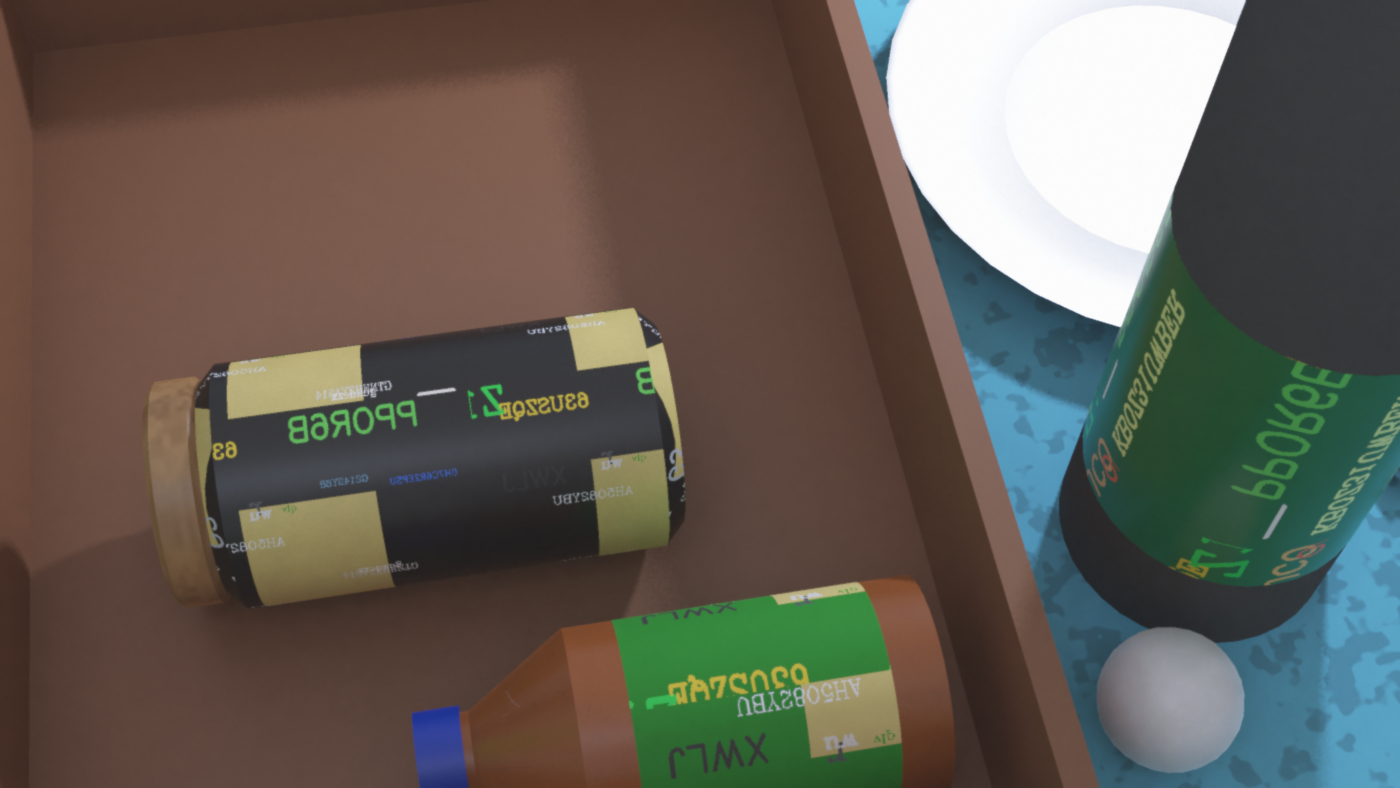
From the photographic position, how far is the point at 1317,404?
18.71 inches

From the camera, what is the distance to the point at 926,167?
0.672 m

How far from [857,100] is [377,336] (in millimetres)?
182

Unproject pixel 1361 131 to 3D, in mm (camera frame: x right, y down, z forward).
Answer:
(141, -56, 400)

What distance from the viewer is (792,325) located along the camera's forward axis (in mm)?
651

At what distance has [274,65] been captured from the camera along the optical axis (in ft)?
2.323

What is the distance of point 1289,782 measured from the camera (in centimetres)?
56.9

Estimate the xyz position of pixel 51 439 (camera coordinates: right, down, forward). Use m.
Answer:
(-0.214, 0.015, 0.618)

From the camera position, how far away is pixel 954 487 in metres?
0.556

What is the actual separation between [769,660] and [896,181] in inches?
6.59

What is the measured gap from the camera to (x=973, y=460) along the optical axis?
1.770ft

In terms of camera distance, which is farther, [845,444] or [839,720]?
[845,444]

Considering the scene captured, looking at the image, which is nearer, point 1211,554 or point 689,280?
point 1211,554

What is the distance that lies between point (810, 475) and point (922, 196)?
12.8 cm

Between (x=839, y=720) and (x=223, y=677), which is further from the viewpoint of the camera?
(x=223, y=677)

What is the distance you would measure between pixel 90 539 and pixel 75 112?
18.1 cm

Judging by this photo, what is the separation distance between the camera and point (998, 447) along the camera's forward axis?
63.0 cm
